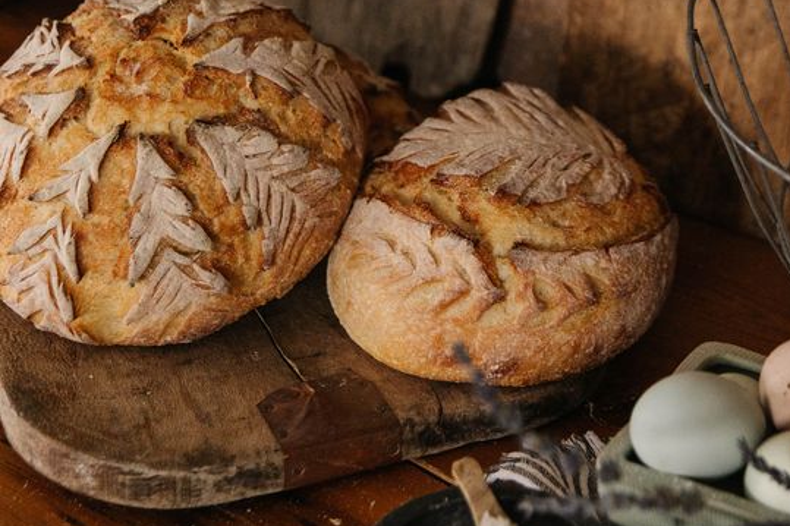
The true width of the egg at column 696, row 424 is 41 millimeters.
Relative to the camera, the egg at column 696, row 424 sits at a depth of 930 millimeters.
